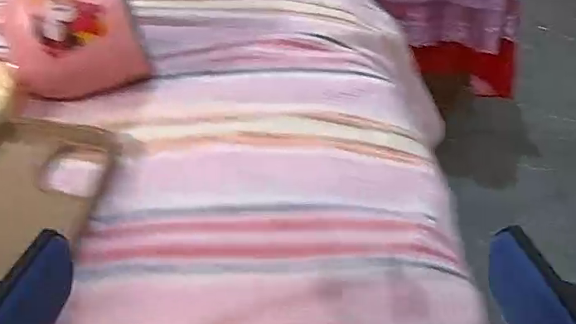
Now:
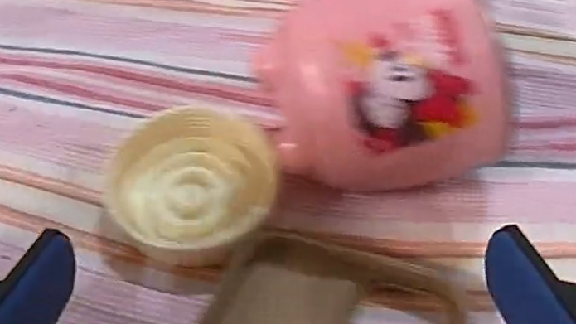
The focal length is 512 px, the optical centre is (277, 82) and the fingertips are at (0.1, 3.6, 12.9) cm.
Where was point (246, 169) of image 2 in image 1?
out of view
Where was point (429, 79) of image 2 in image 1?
[76, 7]
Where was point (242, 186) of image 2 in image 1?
out of view
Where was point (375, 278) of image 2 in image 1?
[66, 143]
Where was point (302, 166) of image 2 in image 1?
[24, 81]
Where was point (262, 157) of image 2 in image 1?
[4, 81]
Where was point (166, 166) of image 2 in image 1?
out of view
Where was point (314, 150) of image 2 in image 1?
[26, 67]
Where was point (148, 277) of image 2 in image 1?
out of view
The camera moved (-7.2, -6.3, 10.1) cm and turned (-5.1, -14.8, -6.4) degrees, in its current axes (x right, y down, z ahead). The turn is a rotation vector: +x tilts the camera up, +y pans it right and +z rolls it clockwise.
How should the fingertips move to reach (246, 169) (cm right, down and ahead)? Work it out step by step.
Same point in image 1: out of view, so can't triangulate
Depth by eye: about 17.6 cm
Right of the camera = (x - centre x) * depth / focal length = (246 - 277) * 17.6 / 512 = -1.1 cm
Down from the camera = (y - centre y) * depth / focal length = (169 - 82) * 17.6 / 512 = 3.0 cm
From the fingertips = (right, down, depth) - fingertips = (-1.1, 3.0, 17.6) - (0.1, 3.6, 12.9) = (-1.2, -0.6, 4.7) cm
Would the fingertips close on that exact spot? no
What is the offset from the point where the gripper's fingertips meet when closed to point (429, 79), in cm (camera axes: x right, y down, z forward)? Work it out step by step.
Same point in image 1: (76, 7)
Lens distortion: too large to triangulate
Depth by eye: about 14.0 cm
Right of the camera = (x - centre x) * depth / focal length = (429 - 277) * 14.0 / 512 = 4.2 cm
Down from the camera = (y - centre y) * depth / focal length = (79 - 82) * 14.0 / 512 = -0.1 cm
From the fingertips = (right, down, depth) - fingertips = (4.2, -0.1, 14.0) - (0.1, 3.6, 12.9) = (4.1, -3.7, 1.1) cm
Would the fingertips close on that exact spot? no
